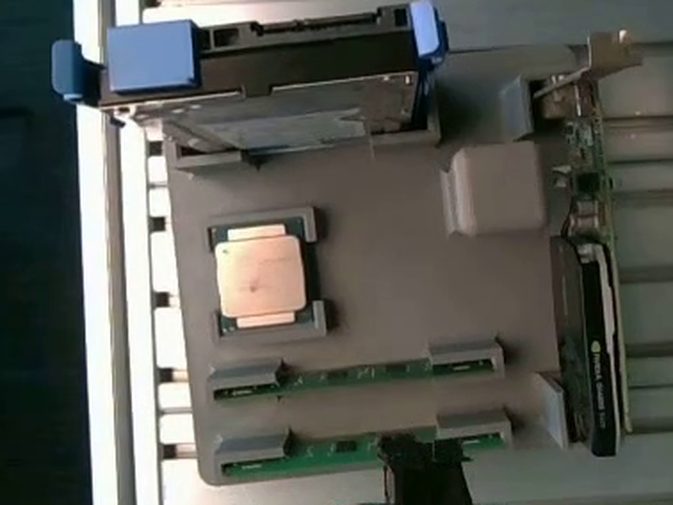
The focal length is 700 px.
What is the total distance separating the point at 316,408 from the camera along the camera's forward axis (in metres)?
0.369

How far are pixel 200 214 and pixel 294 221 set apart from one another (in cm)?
5.2

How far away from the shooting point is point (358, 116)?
0.893ft

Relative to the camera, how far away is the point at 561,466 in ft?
1.199

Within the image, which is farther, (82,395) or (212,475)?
(82,395)

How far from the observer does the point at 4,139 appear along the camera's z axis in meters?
1.271

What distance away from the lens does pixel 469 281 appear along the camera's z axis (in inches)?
14.14

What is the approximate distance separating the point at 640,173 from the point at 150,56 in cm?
26.2

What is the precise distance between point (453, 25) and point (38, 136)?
108.0cm

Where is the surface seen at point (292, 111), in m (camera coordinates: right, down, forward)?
(-0.015, -0.050, 0.248)

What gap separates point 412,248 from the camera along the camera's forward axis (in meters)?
0.361

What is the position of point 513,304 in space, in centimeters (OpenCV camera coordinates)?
(9.1, 2.7, 35.8)

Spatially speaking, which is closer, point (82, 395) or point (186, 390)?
point (186, 390)

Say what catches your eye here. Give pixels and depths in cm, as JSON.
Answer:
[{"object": "processor chip", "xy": [267, 276], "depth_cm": 35.3}, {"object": "outer ram", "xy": [356, 445], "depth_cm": 35.9}, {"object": "inner ram", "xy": [356, 374], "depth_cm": 35.4}, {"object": "grey tray", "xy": [374, 276], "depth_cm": 36.3}]

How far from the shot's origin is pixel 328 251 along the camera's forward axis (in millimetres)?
364

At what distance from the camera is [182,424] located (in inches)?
15.07

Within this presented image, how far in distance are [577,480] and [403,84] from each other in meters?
0.247
